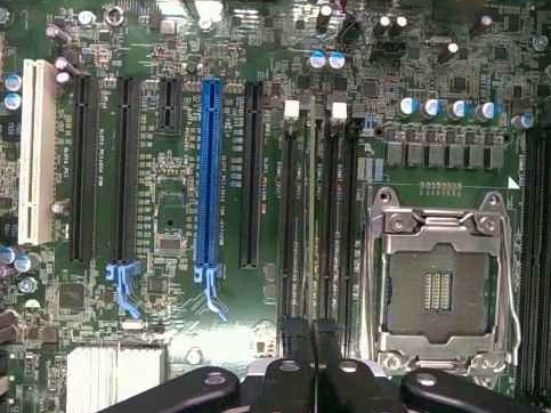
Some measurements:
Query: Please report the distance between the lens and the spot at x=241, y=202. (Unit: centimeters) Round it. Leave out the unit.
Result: 23
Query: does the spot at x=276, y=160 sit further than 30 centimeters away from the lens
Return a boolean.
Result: False
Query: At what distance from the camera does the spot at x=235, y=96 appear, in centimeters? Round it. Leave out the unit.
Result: 22
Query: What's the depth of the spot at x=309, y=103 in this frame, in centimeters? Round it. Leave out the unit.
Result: 22
